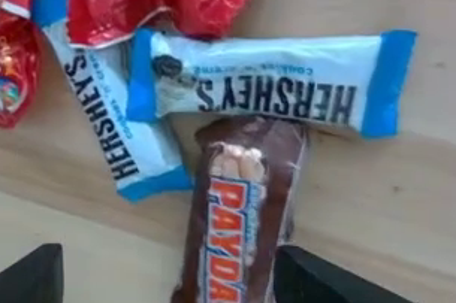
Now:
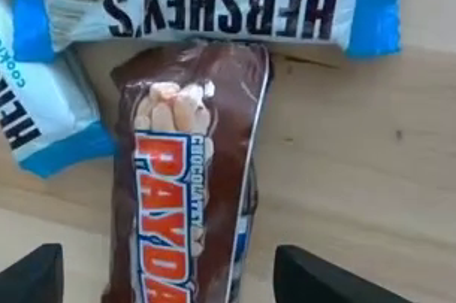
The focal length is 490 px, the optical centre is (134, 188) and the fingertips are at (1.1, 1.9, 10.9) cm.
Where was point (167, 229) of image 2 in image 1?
[228, 245]
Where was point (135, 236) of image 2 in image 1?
[204, 248]
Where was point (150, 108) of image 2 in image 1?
[222, 161]
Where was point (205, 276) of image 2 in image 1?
[253, 280]
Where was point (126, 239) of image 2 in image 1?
[197, 250]
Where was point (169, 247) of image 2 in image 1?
[229, 257]
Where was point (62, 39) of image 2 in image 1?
[163, 110]
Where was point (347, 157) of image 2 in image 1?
[359, 202]
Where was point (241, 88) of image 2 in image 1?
[286, 153]
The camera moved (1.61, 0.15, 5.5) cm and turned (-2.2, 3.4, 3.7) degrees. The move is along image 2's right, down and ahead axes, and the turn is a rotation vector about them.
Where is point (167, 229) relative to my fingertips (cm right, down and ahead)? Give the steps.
In image 1: (228, 245)
Lens distortion: small
Corrected for the turn = (228, 245) rotated by (2.2, -3.4, -3.7) degrees = (201, 220)
Parallax in x = 201 - 167 = 34 px
Pixels from centre = 201 - 134 = 67 px
Depth = (focal length × move right - pixels from centre × move ahead) / parallax = (490 × 1.61 - 67 × 5.5) / 34 = (788.9 - 368.5) / 34 = 420.4 / 34 = 12.4 cm
Right of the camera = (x - centre x) × depth / focal length = (167 - 134) × 12.4 / 490 = 0.8 cm
Down from the camera = (y - centre y) × depth / focal length = (229 - 188) × 12.4 / 490 = 1.0 cm
Offset = (right, down, depth) - fingertips = (0.8, 1.0, 12.4) - (1.1, 1.9, 10.9) = (-0.3, -0.9, 1.5) cm
Is that point where the fingertips would close? no
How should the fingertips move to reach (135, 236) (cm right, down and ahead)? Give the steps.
In image 1: (204, 248)
Lens distortion: small
Corrected for the turn = (204, 248) rotated by (2.2, -3.4, -3.7) degrees = (177, 225)
Parallax in x = 177 - 135 = 42 px
Pixels from centre = 177 - 134 = 43 px
Depth = (focal length × move right - pixels from centre × move ahead) / parallax = (490 × 1.61 - 43 × 5.5) / 42 = (788.9 - 236.5) / 42 = 552.4 / 42 = 13.2 cm
Right of the camera = (x - centre x) × depth / focal length = (135 - 134) × 13.2 / 490 = 0.0 cm
Down from the camera = (y - centre y) × depth / focal length = (236 - 188) × 13.2 / 490 = 1.3 cm
Offset = (right, down, depth) - fingertips = (0.0, 1.3, 13.2) - (1.1, 1.9, 10.9) = (-1.1, -0.6, 2.3) cm
Is that point where the fingertips would close? no
